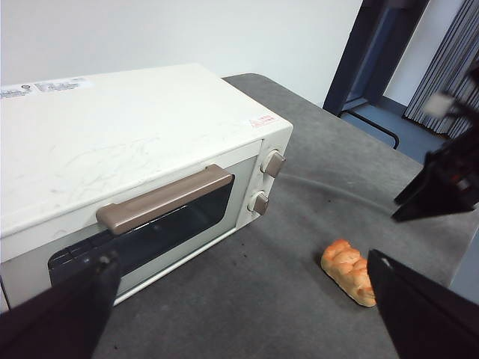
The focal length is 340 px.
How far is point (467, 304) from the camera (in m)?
0.082
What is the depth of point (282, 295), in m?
0.489
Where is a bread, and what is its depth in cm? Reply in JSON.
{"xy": [343, 263], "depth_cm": 51.4}
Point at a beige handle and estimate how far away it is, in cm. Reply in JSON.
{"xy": [122, 217], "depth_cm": 27.7}
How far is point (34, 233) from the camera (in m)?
0.248
